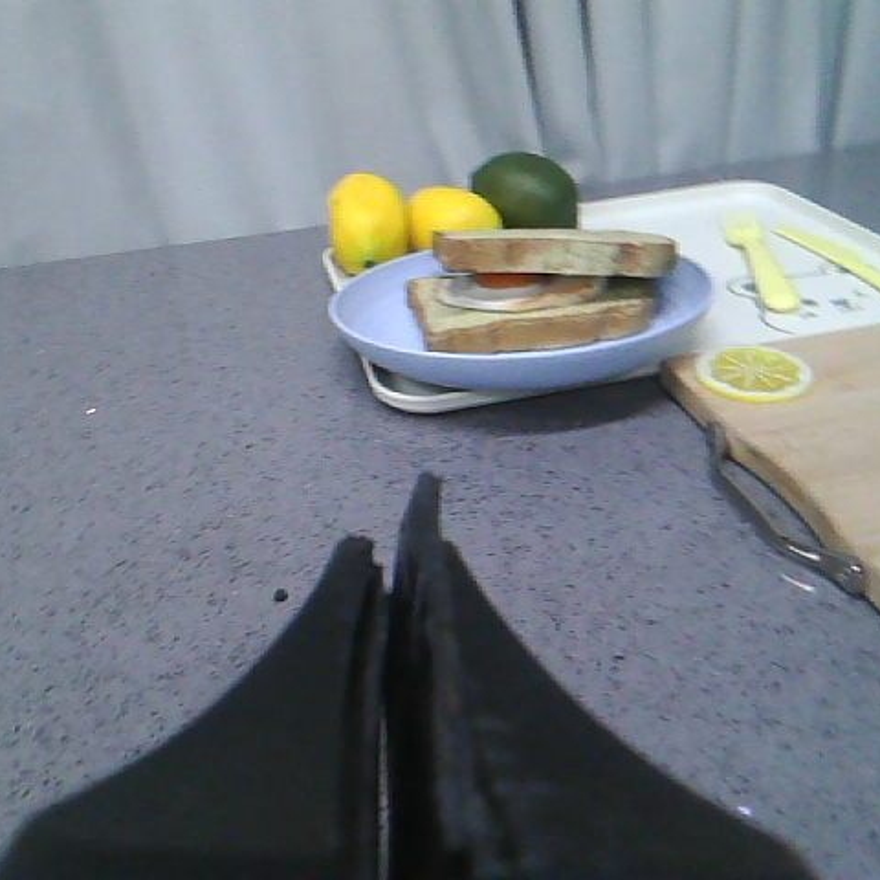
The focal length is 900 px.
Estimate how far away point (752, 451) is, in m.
0.420
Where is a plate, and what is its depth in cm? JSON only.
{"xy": [373, 316], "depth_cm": 56.8}
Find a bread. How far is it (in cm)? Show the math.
Pixel: (626, 307)
Endpoints: (415, 315), (651, 315)
Size in pixels = 651 - 415 = 236 px
Actual size ≈ 13.6 cm
Depth = focal length × actual size / size in pixels = 900 × 13.6 / 236 = 51.9 cm
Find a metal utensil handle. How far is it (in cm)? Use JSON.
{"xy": [840, 567], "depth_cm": 35.4}
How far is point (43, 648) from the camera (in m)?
0.365
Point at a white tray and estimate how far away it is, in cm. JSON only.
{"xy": [686, 215], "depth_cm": 73.2}
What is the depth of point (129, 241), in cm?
76.9
